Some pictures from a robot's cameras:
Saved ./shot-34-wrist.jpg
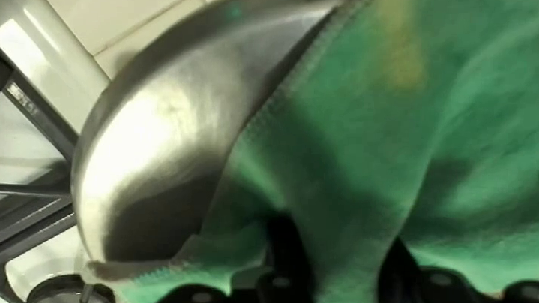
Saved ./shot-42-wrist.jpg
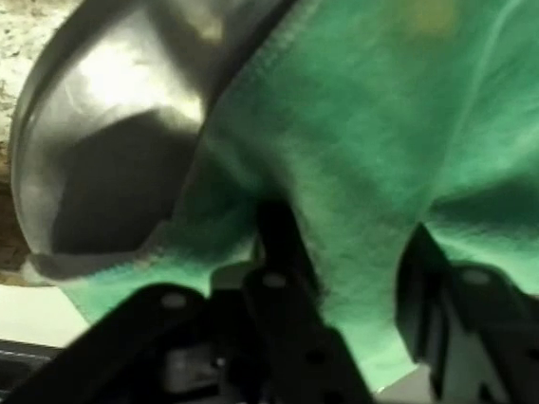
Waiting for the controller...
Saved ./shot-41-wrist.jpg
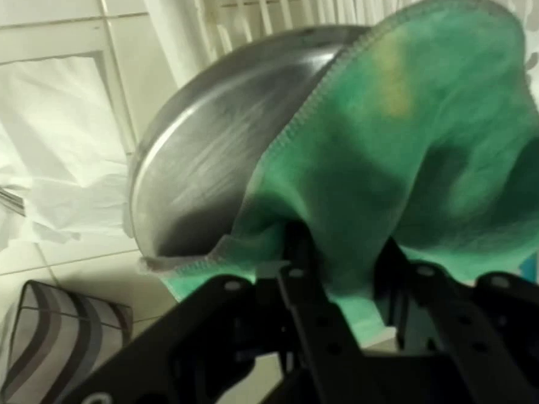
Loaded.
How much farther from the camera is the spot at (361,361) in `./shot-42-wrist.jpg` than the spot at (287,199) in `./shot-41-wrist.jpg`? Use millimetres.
30 mm

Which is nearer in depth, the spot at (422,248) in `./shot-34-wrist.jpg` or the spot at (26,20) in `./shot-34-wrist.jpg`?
the spot at (422,248) in `./shot-34-wrist.jpg`

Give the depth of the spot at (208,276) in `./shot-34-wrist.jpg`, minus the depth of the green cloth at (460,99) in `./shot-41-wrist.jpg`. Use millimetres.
28 mm

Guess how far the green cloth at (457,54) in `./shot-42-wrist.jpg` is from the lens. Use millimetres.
132 mm

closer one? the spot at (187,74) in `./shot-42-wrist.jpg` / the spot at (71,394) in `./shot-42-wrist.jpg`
the spot at (71,394) in `./shot-42-wrist.jpg`

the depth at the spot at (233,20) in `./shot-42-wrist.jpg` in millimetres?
137 mm

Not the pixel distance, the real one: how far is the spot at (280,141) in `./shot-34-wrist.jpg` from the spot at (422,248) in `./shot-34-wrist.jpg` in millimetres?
52 mm

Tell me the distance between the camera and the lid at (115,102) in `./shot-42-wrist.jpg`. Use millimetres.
146 mm

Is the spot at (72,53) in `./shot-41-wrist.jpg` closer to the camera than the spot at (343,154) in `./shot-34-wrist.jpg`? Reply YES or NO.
NO

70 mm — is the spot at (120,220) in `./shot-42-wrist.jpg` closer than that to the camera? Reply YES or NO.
NO

